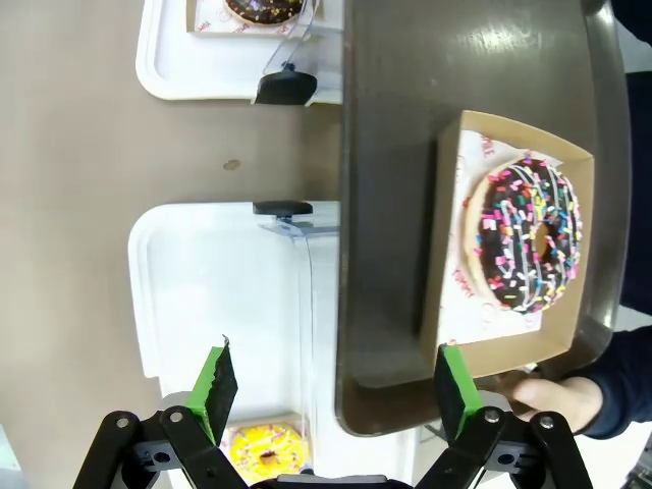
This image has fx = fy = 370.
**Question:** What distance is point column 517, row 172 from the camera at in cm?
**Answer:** 22.0 centimetres

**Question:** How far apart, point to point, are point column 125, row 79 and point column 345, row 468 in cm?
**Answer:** 56.6 centimetres

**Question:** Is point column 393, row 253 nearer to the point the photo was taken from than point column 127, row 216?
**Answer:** yes

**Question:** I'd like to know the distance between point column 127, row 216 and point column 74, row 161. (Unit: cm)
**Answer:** 8.8 centimetres

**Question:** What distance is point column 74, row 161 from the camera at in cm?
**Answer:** 31.9 centimetres

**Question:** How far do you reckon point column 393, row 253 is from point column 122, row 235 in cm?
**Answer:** 27.9 centimetres

